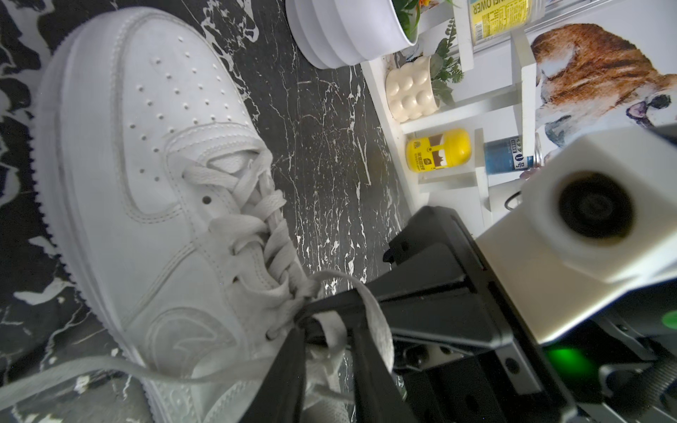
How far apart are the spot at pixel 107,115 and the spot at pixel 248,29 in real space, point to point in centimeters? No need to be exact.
~17 cm.
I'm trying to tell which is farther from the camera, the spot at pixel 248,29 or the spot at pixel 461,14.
The spot at pixel 461,14.
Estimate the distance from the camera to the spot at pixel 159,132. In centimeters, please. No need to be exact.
~11 cm.
